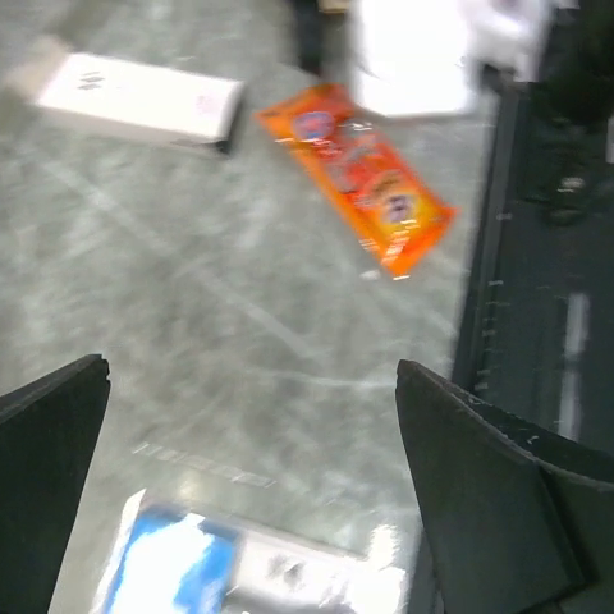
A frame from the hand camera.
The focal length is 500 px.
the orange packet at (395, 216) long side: 17.3 cm
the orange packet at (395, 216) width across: 6.9 cm
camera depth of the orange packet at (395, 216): 39.2 cm
